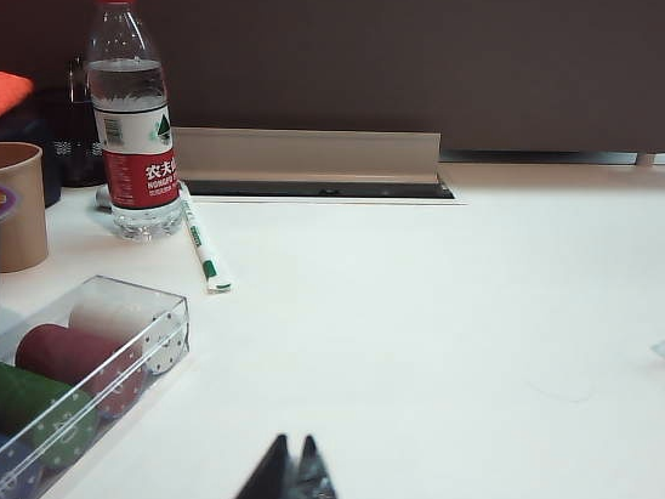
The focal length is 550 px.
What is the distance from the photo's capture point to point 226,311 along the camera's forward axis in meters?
0.433

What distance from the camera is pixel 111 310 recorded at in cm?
35.6

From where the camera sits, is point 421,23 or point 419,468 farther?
point 421,23

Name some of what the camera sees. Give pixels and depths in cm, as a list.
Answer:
- green-and-white pen [205,248]: 51.3 cm
- paper cup [28,221]: 46.9 cm

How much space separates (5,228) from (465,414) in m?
0.386

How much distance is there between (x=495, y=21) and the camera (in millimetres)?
662

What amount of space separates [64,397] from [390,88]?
0.547 meters

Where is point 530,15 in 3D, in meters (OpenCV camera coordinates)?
(0.241, -0.285, 0.660)

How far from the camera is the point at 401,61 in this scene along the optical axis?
2.245 feet

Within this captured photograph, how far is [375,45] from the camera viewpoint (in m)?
0.672

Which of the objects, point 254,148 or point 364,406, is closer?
point 364,406

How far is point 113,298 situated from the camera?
1.210 ft

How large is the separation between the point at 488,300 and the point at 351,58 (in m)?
0.372

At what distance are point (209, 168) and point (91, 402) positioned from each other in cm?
46.7

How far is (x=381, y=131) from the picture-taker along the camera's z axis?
0.734 metres

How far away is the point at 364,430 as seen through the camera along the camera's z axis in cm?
32.5

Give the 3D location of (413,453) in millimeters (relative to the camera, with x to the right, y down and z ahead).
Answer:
(45, 114, 310)

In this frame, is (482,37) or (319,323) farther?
(482,37)
